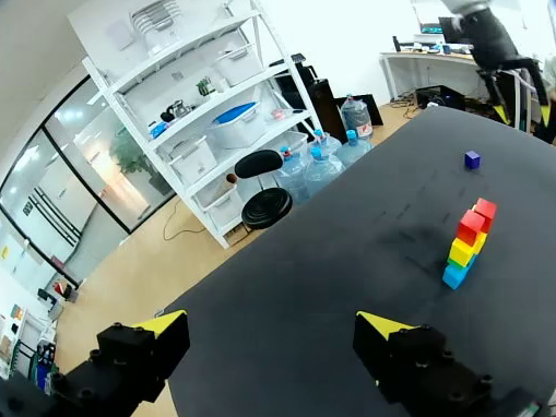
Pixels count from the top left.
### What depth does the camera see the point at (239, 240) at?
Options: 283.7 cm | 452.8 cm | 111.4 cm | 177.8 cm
177.8 cm

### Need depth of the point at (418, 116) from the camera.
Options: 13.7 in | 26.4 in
26.4 in

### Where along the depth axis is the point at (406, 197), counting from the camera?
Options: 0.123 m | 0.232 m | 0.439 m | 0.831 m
0.439 m

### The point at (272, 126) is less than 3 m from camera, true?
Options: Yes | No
Yes

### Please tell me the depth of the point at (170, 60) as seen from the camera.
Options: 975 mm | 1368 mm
1368 mm

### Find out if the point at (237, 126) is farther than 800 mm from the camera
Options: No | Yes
Yes

